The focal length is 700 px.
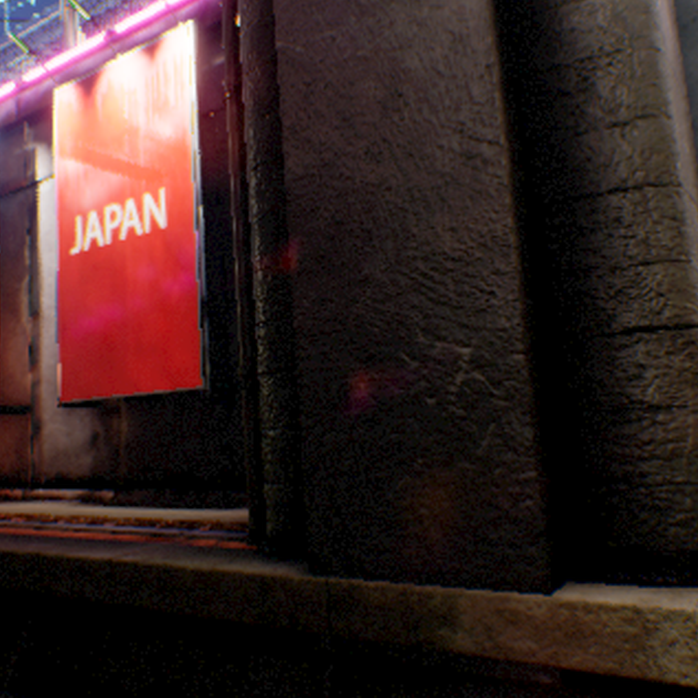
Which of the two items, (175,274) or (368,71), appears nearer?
(368,71)

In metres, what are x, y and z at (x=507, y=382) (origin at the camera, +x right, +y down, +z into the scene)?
(0.85, 0.17, 3.86)

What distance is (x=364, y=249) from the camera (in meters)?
4.36

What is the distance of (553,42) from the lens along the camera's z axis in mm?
4154

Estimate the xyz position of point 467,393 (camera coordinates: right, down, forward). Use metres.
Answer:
(0.65, 0.23, 3.97)

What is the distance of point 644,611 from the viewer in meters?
3.43

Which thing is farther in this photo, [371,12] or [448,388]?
[371,12]

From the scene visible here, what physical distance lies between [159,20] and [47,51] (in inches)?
942

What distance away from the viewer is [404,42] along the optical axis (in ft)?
14.0

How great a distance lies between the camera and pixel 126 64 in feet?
28.7

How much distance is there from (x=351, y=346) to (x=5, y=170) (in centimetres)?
936

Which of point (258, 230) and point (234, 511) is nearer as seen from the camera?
point (258, 230)

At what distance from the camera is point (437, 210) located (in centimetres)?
411

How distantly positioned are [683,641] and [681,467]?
0.87 meters

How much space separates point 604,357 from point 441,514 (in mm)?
1254

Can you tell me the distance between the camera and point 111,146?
29.0ft

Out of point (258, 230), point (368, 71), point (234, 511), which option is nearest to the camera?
point (368, 71)

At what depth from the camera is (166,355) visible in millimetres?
8153

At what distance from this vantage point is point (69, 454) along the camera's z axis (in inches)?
397

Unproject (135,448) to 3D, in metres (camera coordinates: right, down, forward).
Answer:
(-2.86, 1.30, 9.34)

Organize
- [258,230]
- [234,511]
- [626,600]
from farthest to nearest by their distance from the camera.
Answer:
[234,511] > [258,230] > [626,600]

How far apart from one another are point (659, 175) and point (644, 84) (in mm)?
529

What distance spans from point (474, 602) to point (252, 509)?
7.63 ft
